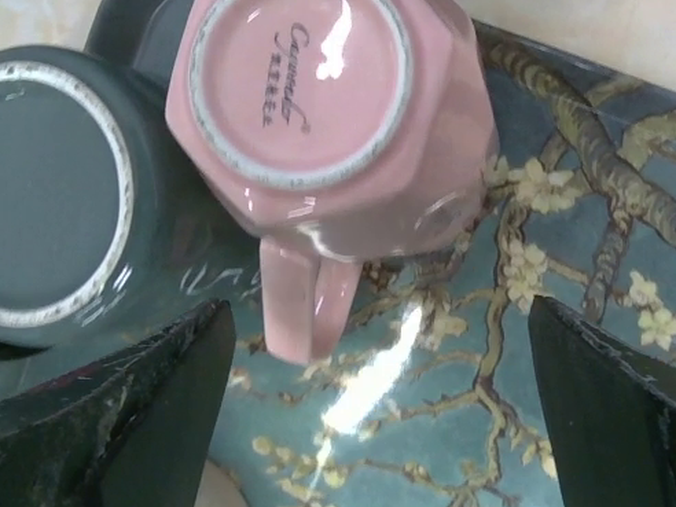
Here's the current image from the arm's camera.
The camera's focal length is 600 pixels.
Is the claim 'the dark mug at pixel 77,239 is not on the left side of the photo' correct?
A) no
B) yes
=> A
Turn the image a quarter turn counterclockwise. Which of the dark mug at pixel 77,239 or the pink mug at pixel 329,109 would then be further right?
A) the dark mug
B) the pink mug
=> A
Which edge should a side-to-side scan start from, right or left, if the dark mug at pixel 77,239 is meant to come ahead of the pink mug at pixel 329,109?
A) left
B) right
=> A
